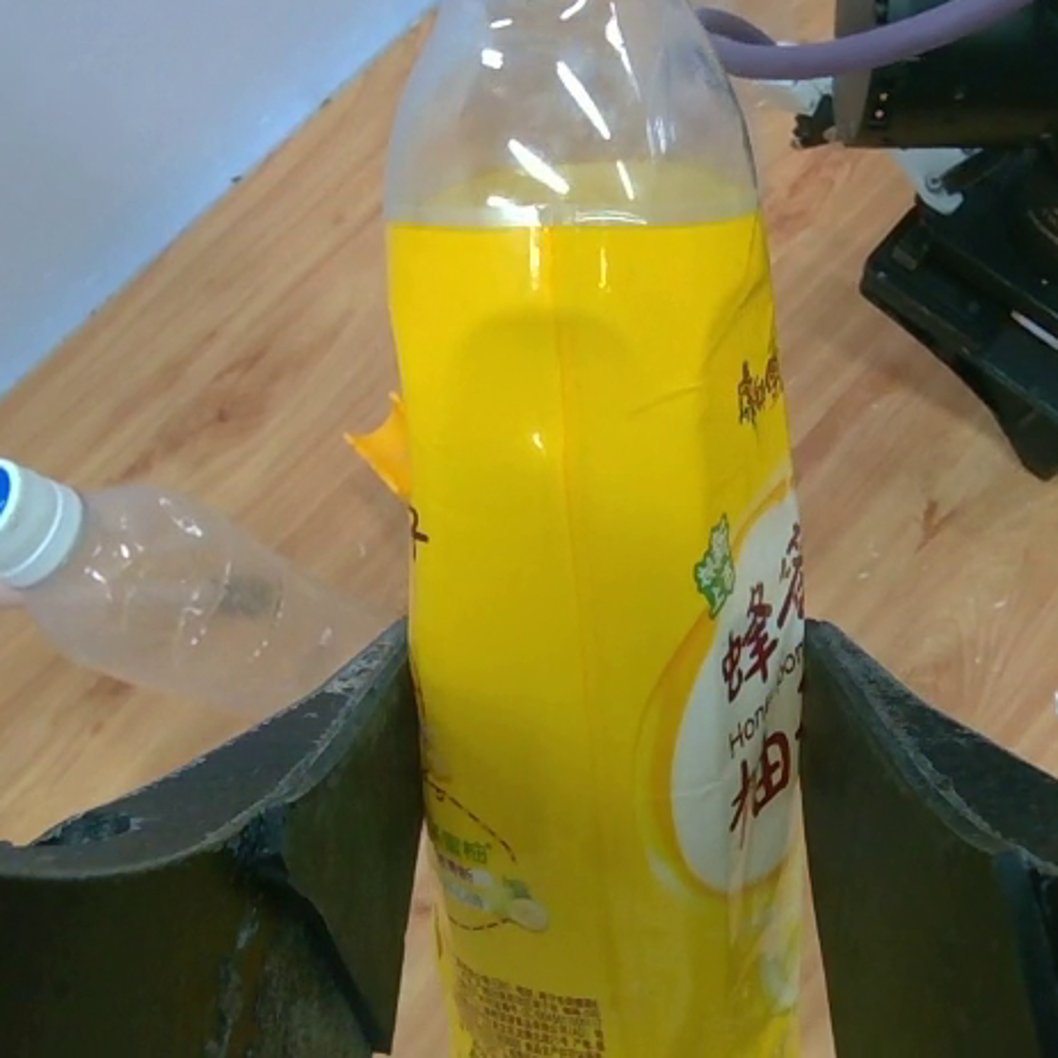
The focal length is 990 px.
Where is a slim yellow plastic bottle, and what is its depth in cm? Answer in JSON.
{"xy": [608, 595], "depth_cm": 10.4}
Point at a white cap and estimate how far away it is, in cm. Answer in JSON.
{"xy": [10, 510], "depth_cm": 25.9}
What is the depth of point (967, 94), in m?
0.235
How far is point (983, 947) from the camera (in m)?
0.072
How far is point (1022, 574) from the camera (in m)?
0.389
